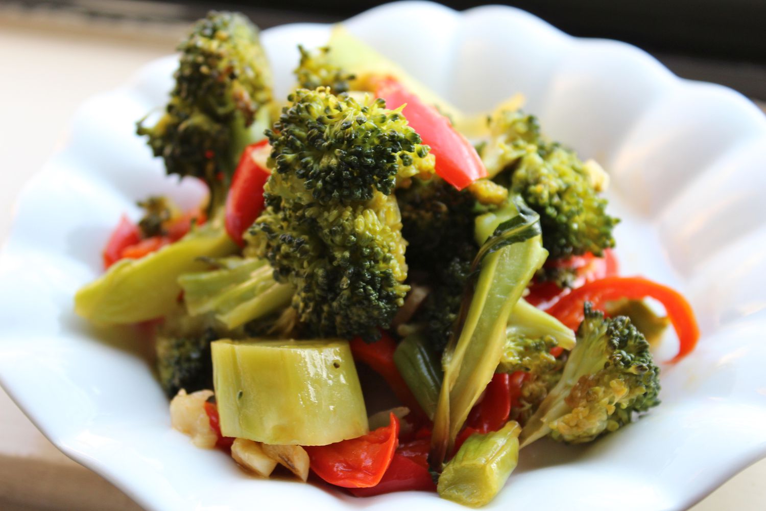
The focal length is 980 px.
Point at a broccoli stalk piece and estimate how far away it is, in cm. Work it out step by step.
Position in the image: (486, 315)
Opposite edges: (433, 469), (523, 205)
Size in pixels = sqrt((523 - 433)^2 + (469 - 205)^2) = 279 px
Physical size ≈ 6.6 cm
Distance = focal length * physical size / size in pixels = 980 * 6.6 / 279 = 23.2 cm
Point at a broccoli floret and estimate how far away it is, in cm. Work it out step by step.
Position in the image: (338, 209)
Opposite edges: (338, 96), (340, 335)
Size in pixels = sqrt((340 - 338)^2 + (335 - 96)^2) = 239 px
Physical size ≈ 5.5 cm
Distance = focal length * physical size / size in pixels = 980 * 5.5 / 239 = 22.6 cm
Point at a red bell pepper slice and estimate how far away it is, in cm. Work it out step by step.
Position in the image: (630, 292)
Opposite edges: (563, 296), (695, 318)
Size in pixels = sqrt((695 - 563)^2 + (318 - 296)^2) = 134 px
Physical size ≈ 3.5 cm
Distance = focal length * physical size / size in pixels = 980 * 3.5 / 134 = 25.6 cm
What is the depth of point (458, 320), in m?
0.236
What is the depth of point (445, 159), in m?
0.241
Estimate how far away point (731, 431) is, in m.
0.212
